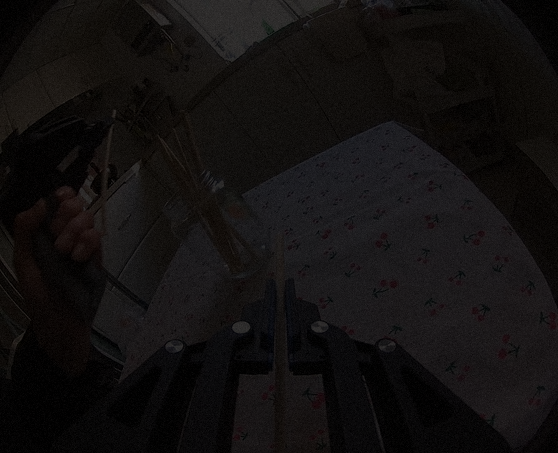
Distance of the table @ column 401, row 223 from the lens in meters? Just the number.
0.165
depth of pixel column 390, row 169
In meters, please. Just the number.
0.219
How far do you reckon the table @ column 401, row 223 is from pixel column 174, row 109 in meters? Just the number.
1.870
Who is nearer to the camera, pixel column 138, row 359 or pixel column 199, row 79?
pixel column 138, row 359
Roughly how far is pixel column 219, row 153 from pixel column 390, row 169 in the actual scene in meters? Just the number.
1.037
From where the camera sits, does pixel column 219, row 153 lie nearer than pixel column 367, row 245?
no
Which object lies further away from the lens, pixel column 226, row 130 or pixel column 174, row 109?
pixel column 174, row 109
